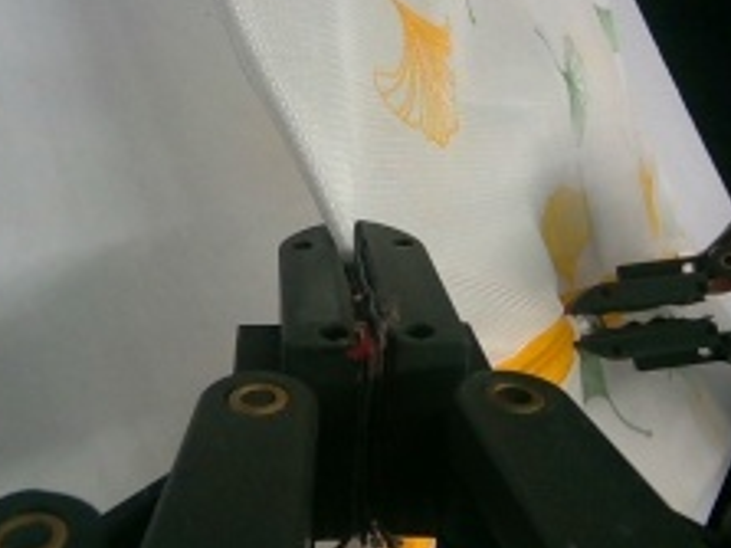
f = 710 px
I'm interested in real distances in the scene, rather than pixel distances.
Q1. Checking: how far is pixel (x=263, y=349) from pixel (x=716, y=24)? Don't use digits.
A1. sixty-five centimetres

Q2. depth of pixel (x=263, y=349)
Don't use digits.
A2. nine centimetres

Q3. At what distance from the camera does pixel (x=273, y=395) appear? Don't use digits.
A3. eight centimetres

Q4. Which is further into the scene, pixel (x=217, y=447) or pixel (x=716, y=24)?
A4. pixel (x=716, y=24)

